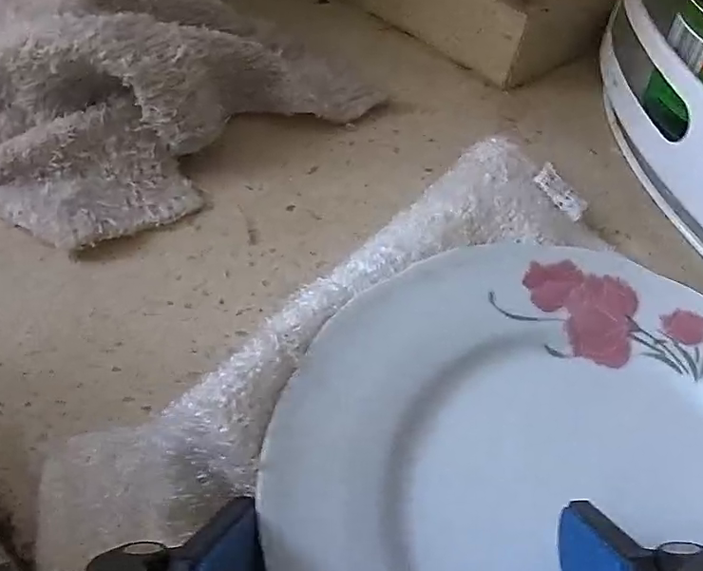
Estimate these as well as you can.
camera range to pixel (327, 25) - 33.8 cm.
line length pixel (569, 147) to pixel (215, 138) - 15.0 cm.
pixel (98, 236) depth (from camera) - 22.2 cm.
